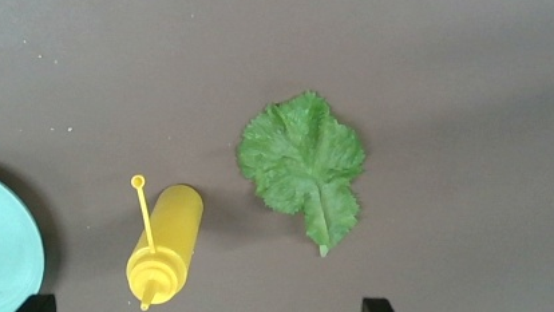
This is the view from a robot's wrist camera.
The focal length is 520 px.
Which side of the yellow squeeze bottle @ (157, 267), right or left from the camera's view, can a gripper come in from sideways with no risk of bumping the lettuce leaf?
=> left
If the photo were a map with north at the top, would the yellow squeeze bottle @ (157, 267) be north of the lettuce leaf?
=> no
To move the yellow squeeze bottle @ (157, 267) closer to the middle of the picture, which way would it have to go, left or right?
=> right
